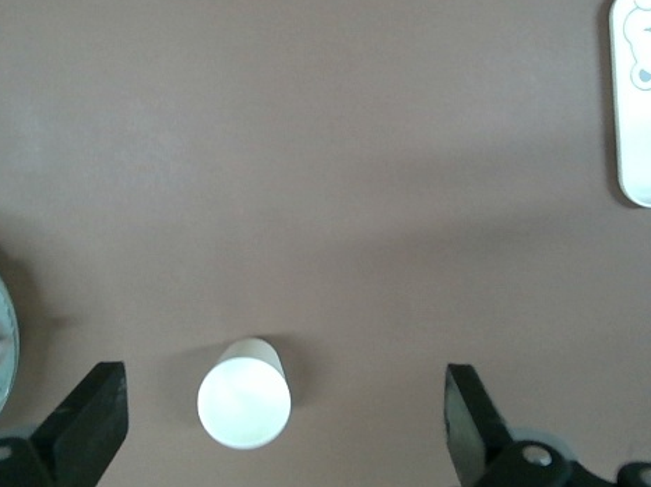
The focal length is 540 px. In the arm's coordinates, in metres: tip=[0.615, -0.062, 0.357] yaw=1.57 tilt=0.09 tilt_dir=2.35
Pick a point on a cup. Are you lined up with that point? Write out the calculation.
Cup: pixel (242, 395)
Where the gripper would land: (286, 244)
Offset right in the picture ≈ -0.038 m
Offset up in the picture ≈ -0.112 m
Picture right, in the arm's axes = (cos(yaw), sin(yaw)) = (cos(1.57), sin(1.57)) = (0.001, 1.000)
Picture up, in the arm's axes = (-sin(yaw), cos(yaw)) = (-1.000, 0.001)
Move = offset right * picture right + offset up * picture up = -0.038 * (0.001, 1.000) + (-0.112) * (-1.000, 0.001) = (0.112, -0.038) m
New position = tip + move = (0.615, -0.062) + (0.112, -0.038) = (0.727, -0.100) m
Distance to move = sqrt(0.112^2 + (-0.038)^2) = 0.118 m
Lined up (within 0.02 m)? 0.118 >= 0.02, so no
